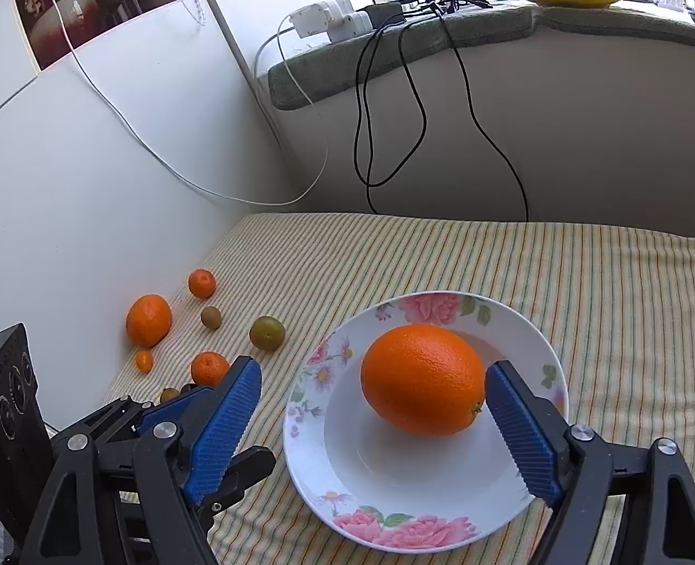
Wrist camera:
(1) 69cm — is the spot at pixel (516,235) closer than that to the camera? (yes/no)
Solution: yes
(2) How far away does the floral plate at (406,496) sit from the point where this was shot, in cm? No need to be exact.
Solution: It's about 17cm away.
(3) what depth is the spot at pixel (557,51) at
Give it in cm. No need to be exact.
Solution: 24cm from the camera.
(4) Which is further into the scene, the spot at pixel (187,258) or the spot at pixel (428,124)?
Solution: The spot at pixel (187,258) is farther.
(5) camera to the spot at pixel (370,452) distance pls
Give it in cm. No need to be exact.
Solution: Approximately 20cm.
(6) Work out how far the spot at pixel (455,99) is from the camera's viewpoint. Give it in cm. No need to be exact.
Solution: Looks like 35cm.
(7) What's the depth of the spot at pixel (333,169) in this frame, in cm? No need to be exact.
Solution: Its depth is about 54cm.
